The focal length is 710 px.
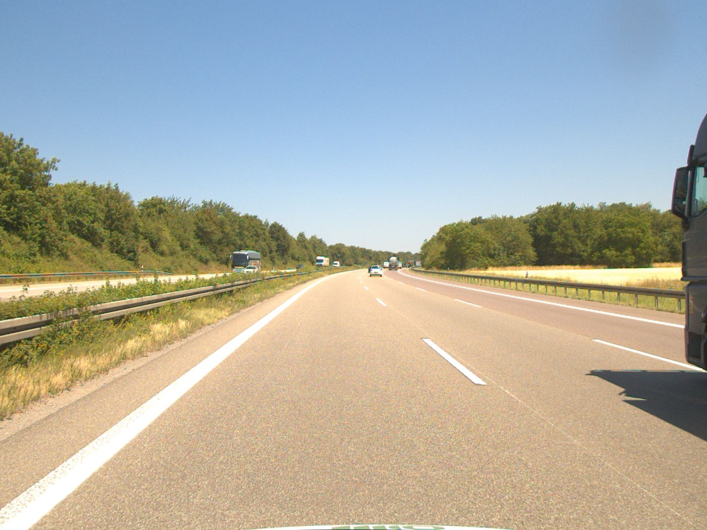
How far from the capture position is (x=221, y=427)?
6.77 metres

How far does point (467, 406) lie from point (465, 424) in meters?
0.94

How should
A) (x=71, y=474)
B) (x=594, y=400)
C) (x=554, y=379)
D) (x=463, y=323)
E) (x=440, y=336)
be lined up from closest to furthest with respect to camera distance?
(x=71, y=474)
(x=594, y=400)
(x=554, y=379)
(x=440, y=336)
(x=463, y=323)

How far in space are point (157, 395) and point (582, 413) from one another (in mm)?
4800

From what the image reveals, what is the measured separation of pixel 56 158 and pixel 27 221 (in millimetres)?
8441

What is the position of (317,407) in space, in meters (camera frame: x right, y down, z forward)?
(-0.39, 1.48, 7.76)

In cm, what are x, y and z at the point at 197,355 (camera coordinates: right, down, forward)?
(-263, 145, 1201)

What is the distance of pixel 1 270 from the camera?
5632cm

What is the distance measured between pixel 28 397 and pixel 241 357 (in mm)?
4358

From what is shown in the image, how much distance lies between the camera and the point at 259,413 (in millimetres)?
7358

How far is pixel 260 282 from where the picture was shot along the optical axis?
41.9m

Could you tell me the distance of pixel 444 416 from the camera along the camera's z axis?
737 cm

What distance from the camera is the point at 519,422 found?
700 centimetres

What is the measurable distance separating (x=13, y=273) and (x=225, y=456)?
58649 mm

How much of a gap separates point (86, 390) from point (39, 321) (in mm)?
2361

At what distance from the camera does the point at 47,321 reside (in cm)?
1097

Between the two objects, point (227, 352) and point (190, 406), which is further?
point (227, 352)

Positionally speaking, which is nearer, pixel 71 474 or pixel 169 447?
pixel 71 474

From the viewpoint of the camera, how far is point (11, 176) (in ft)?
217

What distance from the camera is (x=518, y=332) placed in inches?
661

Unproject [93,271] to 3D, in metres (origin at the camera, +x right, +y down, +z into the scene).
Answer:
(-26.95, 0.63, 73.86)

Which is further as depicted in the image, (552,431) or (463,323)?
(463,323)

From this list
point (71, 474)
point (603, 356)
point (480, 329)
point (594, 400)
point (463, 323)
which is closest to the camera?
point (71, 474)
